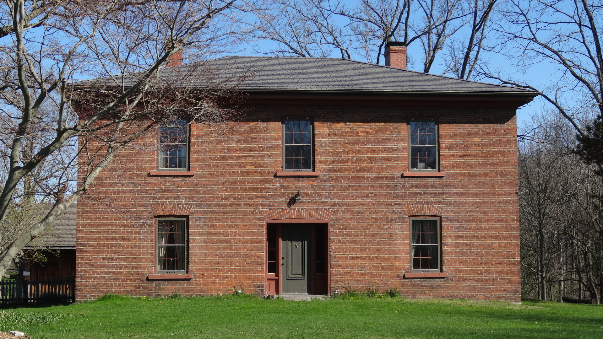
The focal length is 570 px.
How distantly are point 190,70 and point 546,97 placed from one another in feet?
59.4

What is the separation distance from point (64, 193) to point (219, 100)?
5.89 m

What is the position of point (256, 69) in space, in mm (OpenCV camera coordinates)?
(-1348, -3004, 17266)

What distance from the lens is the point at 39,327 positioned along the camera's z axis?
10.7m

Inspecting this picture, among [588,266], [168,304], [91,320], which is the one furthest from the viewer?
[588,266]

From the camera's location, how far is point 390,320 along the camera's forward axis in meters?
11.5

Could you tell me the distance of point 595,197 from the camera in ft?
48.2

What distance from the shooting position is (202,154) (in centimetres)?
1564

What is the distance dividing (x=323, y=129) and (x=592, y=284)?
17.9 metres

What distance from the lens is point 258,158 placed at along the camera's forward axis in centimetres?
1573

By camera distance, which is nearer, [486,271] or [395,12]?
[486,271]

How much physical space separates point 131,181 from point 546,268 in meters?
21.2

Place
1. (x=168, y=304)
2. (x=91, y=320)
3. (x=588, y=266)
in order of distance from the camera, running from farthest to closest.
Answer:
(x=588, y=266)
(x=168, y=304)
(x=91, y=320)

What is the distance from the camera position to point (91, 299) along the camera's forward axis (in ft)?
49.8

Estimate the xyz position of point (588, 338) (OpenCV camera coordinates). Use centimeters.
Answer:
(478, 282, 955)

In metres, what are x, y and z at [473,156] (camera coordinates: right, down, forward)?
(4.86, -0.37, 16.16)

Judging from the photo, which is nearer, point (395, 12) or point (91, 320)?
point (91, 320)

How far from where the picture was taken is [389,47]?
1962 cm

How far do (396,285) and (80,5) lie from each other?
10598 millimetres

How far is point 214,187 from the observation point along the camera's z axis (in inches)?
613

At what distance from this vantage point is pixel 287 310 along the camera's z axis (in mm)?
12844

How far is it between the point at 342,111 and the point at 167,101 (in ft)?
20.3

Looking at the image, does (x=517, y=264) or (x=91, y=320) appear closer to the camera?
(x=91, y=320)
